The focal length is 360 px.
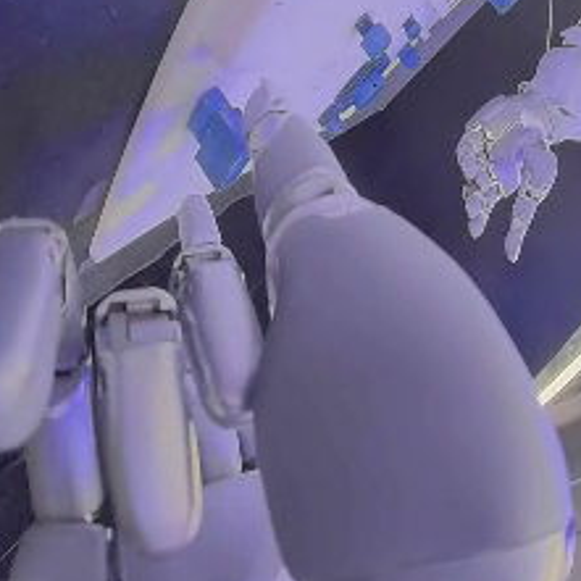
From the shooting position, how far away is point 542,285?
3.690 feet

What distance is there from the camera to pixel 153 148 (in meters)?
0.13

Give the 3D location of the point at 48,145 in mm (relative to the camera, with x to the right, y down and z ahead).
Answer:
(-66, -30, 80)

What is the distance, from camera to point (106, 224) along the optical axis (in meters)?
0.15

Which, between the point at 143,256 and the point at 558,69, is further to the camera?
the point at 558,69

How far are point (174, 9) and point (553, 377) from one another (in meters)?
3.02

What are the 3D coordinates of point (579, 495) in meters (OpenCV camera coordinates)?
(2.226, 1.331, 2.059)

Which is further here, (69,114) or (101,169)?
(101,169)

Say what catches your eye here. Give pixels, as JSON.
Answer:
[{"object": "peg", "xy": [219, 135]}]

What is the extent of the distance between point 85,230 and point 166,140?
4.7 cm

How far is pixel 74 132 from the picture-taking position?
0.277 feet

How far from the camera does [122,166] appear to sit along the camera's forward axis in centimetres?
11.9

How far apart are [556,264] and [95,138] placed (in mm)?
1439

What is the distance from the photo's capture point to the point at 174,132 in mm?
126

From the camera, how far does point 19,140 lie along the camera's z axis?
69 mm

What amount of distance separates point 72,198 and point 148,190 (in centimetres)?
4.9

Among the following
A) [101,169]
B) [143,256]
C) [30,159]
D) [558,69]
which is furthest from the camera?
[558,69]

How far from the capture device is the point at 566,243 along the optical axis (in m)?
1.06
